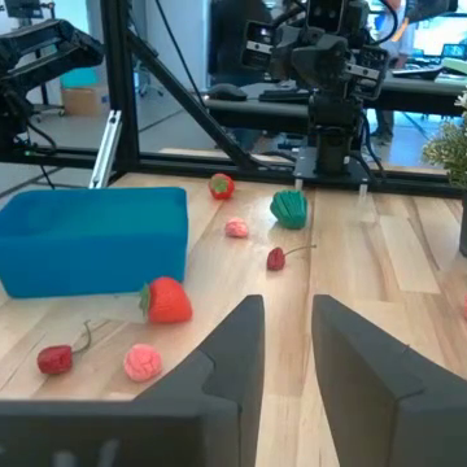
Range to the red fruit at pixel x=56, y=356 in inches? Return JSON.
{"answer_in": 12.1}
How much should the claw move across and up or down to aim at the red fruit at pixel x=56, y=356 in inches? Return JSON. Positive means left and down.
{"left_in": 6.2, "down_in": 5.3}
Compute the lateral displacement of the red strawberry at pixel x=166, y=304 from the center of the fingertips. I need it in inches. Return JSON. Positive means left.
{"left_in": 3.4}
